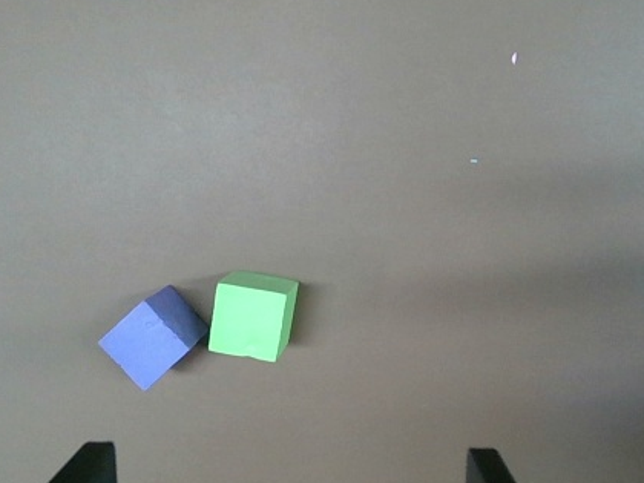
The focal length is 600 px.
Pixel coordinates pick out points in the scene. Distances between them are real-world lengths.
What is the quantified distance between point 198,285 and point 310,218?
4.92 inches

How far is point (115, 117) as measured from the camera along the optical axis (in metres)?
0.548

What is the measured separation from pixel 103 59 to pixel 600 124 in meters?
0.442

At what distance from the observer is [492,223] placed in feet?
1.722

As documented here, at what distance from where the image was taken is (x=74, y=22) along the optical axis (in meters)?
0.540

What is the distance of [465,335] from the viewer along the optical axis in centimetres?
54.1

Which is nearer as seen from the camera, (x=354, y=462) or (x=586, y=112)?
(x=586, y=112)

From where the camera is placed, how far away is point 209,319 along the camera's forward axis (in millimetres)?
567

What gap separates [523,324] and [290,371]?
0.723 ft

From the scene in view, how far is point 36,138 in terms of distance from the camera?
1.833 ft

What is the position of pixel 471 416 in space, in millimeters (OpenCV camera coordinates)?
(141, 164, 552)

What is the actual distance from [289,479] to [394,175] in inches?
12.34

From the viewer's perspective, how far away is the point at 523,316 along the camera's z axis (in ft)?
1.750

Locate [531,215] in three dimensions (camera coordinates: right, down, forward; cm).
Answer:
(18.4, -2.3, 52.0)

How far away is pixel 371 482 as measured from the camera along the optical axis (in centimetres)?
57.2

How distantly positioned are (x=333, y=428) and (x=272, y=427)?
60 millimetres

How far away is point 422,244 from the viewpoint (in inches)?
21.04

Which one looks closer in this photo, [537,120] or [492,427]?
[537,120]

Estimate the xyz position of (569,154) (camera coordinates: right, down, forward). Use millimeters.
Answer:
(214, -75, 509)

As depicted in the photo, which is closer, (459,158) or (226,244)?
(459,158)

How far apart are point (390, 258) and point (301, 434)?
7.62 inches
